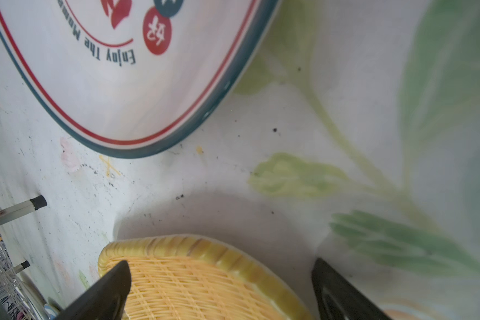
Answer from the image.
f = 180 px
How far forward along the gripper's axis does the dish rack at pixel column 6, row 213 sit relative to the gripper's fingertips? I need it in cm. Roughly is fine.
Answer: 12
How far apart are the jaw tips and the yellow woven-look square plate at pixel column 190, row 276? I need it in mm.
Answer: 28
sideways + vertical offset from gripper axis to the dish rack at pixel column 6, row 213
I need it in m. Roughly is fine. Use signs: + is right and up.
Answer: [-0.27, -0.07]
